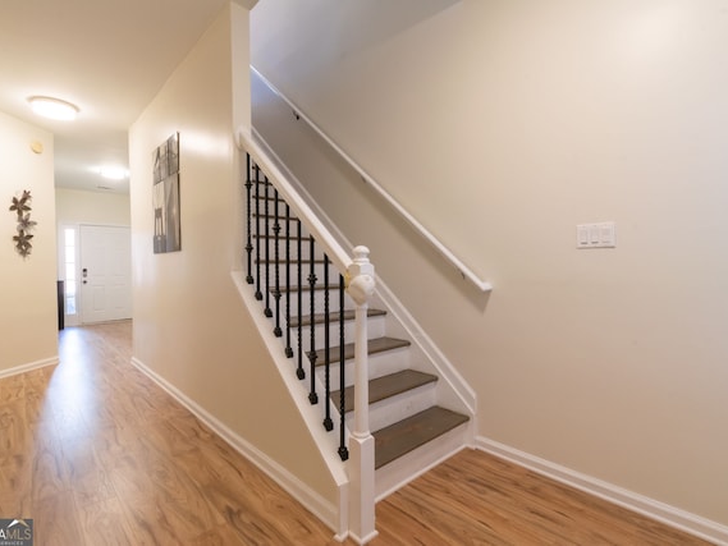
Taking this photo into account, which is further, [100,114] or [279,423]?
[100,114]

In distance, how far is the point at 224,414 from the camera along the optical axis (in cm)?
221

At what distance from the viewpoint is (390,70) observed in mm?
2501

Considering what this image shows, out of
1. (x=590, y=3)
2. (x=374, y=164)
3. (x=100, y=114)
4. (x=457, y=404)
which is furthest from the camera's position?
(x=100, y=114)

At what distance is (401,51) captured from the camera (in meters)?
2.42

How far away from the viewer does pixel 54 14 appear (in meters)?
2.07

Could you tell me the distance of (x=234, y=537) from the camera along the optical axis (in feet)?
4.61

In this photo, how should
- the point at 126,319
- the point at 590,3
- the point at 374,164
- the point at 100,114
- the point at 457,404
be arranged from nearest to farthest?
the point at 590,3 → the point at 457,404 → the point at 374,164 → the point at 100,114 → the point at 126,319

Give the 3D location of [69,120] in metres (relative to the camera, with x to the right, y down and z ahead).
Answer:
(-2.87, -1.49, 3.55)

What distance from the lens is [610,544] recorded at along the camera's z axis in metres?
1.37

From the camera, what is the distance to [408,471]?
1.77m

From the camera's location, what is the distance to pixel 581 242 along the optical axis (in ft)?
5.62

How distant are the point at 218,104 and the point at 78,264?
6.29 m

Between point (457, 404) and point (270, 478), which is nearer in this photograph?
point (270, 478)

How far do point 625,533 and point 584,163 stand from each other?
1.54 metres

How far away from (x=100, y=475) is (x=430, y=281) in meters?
2.04

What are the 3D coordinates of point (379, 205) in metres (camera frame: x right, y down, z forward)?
(0.11, -0.48, 2.62)

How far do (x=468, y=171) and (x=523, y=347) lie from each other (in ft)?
3.32

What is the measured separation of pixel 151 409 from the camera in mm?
2634

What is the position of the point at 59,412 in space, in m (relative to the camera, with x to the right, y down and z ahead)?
(-2.18, 1.00, 2.60)

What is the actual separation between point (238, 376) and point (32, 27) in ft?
7.94

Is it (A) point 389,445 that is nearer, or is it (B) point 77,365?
(A) point 389,445

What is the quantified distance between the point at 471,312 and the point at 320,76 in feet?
7.62
